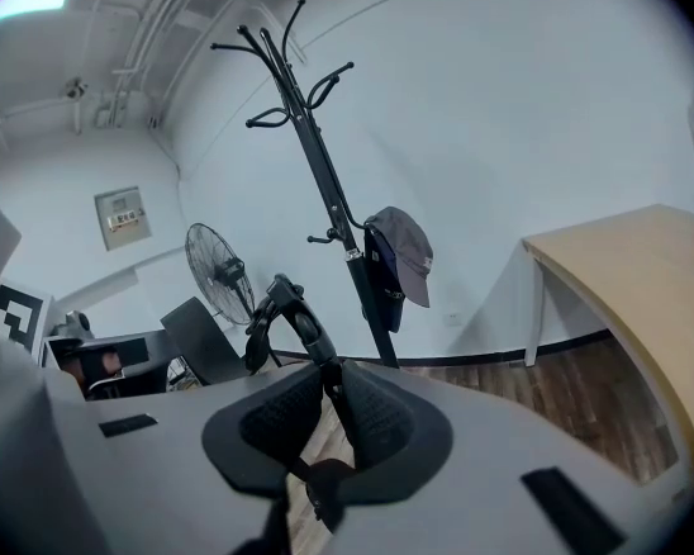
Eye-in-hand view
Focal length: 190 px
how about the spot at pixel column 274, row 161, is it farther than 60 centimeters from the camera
Yes.

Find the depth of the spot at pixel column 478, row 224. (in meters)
0.800 meters.

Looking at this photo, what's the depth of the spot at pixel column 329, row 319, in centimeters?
143.4 centimeters.

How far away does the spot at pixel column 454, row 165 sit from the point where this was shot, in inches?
29.2 inches.

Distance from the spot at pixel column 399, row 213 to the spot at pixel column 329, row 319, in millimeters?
1101 millimeters.

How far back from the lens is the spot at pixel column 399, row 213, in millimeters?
483 millimeters.

